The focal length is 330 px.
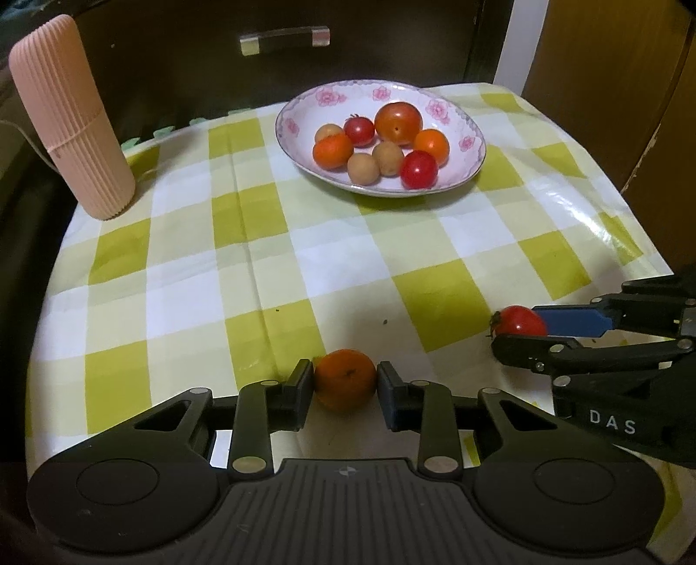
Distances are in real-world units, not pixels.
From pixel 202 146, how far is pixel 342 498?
0.331 meters

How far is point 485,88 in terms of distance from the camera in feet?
1.138

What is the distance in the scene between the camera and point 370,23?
261mm

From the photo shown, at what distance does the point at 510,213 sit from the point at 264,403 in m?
0.254

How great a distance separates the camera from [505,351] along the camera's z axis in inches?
6.44

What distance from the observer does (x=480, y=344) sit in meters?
0.196

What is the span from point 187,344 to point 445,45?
41.3 centimetres

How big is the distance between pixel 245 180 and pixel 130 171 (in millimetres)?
114

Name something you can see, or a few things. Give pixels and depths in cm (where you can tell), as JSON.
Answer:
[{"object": "metal handle", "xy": [285, 41], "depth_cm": 25.0}, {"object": "green-and-white checked cloth", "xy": [304, 260], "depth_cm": 22.2}, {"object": "white floral plate", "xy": [471, 144], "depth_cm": 25.6}, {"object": "tall ribbed pink cylinder", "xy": [72, 117]}, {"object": "small orange fruit", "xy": [345, 384], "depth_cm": 14.6}]

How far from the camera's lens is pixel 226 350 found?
186 millimetres

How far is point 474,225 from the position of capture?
0.803 feet

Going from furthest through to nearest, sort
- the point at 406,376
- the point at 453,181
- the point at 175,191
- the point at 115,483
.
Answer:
the point at 175,191 → the point at 453,181 → the point at 406,376 → the point at 115,483

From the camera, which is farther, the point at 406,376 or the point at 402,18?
the point at 402,18

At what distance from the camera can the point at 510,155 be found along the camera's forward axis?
28.5 centimetres

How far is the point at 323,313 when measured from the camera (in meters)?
0.202

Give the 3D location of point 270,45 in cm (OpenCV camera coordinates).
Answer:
(-7.6, -25.0, 25.0)

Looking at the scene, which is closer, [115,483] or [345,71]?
[115,483]

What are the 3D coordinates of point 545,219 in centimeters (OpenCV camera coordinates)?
(18.0, -6.9, 25.2)
